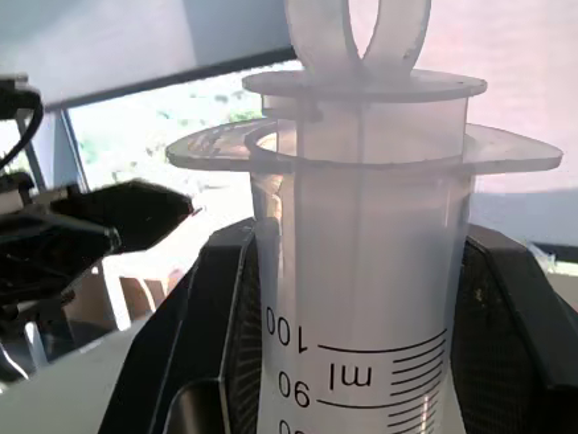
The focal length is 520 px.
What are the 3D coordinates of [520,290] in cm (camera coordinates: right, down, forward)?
(3.1, 1.0, 7.1)

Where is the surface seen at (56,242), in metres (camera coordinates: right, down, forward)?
(-0.086, 0.010, 0.192)

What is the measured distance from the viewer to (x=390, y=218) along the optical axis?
74mm

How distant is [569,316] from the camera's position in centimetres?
6.6

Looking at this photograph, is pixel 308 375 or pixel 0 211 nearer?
pixel 308 375

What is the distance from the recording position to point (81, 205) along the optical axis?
0.249 m

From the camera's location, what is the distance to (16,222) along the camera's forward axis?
20.1 cm

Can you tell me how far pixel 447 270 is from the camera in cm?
8.1

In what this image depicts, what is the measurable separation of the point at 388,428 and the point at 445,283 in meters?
0.026

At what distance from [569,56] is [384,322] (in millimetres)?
789

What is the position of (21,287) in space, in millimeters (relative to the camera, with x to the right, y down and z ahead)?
(-96, 25, 187)

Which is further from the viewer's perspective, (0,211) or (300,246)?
(0,211)

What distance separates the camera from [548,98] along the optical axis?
0.767m

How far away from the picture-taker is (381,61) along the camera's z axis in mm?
74

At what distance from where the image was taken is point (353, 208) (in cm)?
7.4

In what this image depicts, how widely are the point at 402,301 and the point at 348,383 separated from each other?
0.65 inches

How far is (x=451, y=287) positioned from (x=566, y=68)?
2.566 ft

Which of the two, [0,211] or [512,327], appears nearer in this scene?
[512,327]

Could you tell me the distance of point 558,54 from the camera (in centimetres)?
73.6

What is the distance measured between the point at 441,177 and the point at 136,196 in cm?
20.8

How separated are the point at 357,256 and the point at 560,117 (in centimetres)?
81.0
